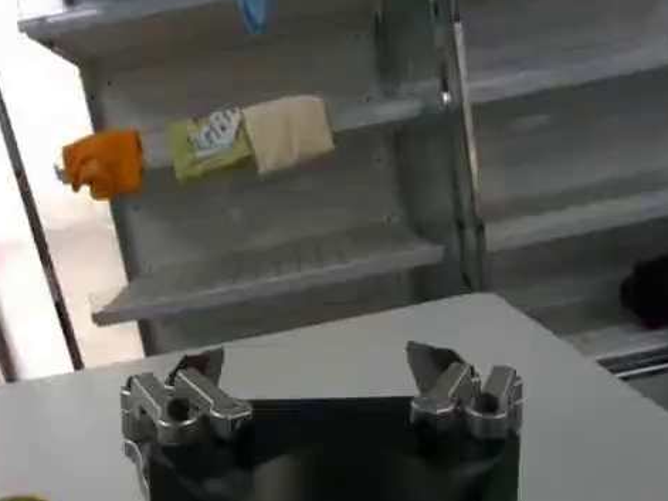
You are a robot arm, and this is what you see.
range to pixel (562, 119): 1.53 m
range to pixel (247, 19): 1.08 m
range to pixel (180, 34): 1.28 m
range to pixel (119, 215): 1.46 m
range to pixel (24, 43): 1.54 m
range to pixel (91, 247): 1.69 m
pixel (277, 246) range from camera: 1.50 m
